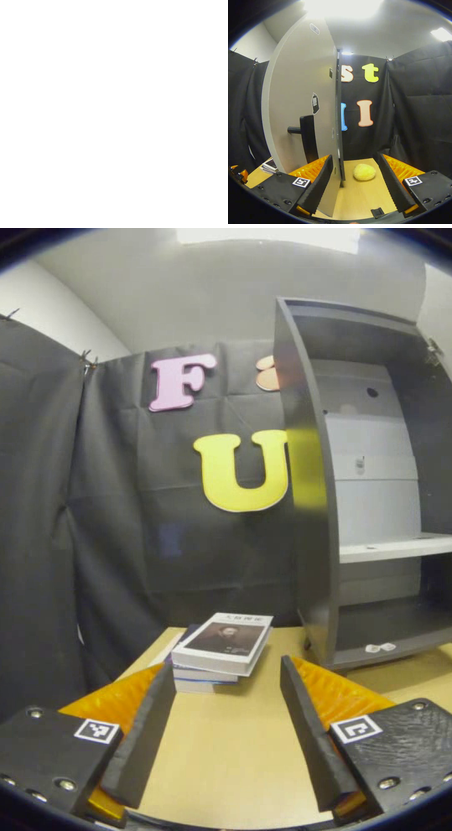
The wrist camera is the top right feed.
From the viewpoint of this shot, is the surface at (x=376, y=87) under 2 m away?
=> yes
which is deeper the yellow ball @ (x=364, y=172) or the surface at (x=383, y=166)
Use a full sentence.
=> Comparing the surface at (x=383, y=166) and the yellow ball @ (x=364, y=172), the more distant object is the yellow ball @ (x=364, y=172).
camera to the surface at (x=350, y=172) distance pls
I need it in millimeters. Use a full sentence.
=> The depth of the surface at (x=350, y=172) is 571 mm.
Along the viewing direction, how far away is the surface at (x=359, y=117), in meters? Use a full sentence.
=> In camera coordinates, the surface at (x=359, y=117) has a depth of 0.876 m.
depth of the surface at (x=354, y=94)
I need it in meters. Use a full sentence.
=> The surface at (x=354, y=94) sits 0.881 m from the camera.
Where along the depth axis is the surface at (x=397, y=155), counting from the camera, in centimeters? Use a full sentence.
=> The surface at (x=397, y=155) lies at roughly 67.4 cm from the camera.
